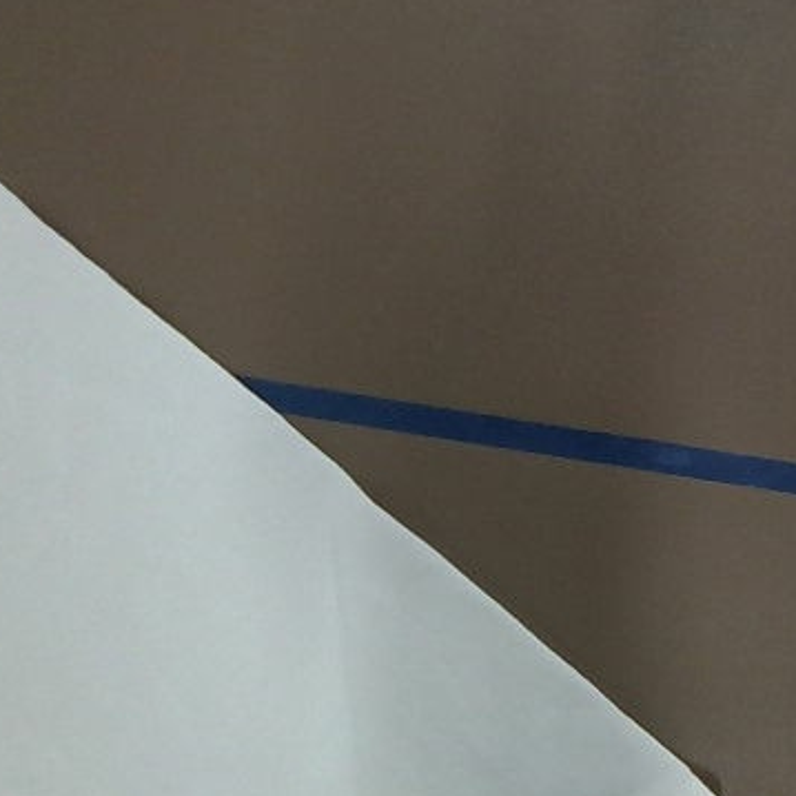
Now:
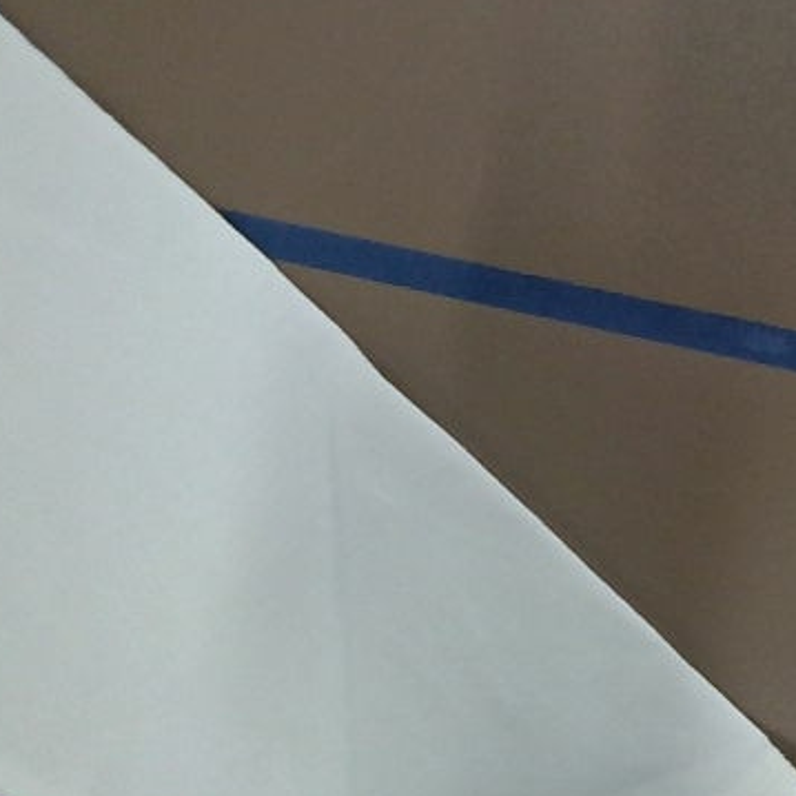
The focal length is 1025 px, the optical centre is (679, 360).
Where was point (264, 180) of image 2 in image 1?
[271, 351]
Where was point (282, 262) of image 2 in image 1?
[290, 416]
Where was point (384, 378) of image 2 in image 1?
[373, 501]
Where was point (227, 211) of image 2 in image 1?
[244, 377]
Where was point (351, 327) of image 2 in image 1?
[345, 463]
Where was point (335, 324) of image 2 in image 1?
[332, 462]
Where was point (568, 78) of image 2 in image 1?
[506, 260]
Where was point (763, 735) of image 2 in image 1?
[687, 766]
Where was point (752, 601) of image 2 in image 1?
[673, 661]
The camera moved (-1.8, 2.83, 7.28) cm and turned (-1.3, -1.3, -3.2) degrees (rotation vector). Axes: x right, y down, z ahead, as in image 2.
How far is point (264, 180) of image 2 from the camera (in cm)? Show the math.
In image 1: (271, 351)
Lens distortion: small
With the camera's turn undone = (271, 351) rotated by (1.3, 1.3, 3.2) degrees = (299, 306)
Disparity in y = 306 - 180 = 126 px
Pixels from centre = 306 - 360 = -54 px
Depth = (focal length * move down - pixels from centre * move ahead) / disparity = (1025 * 2.83 - (-54) * 7.28) / 126 = (2900.75 - (-393.12)) / 126 = 3293.87 / 126 = 26.1 cm
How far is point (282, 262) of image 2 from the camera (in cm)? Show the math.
In image 1: (290, 416)
Lens distortion: small
With the camera's turn undone = (290, 416) rotated by (1.3, 1.3, 3.2) degrees = (315, 371)
Disparity in y = 371 - 262 = 109 px
Pixels from centre = 371 - 360 = 11 px
Depth = (focal length * move down - pixels from centre * move ahead) / disparity = (1025 * 2.83 - 11 * 7.28) / 109 = (2900.75 - 80.08) / 109 = 2820.67 / 109 = 25.9 cm
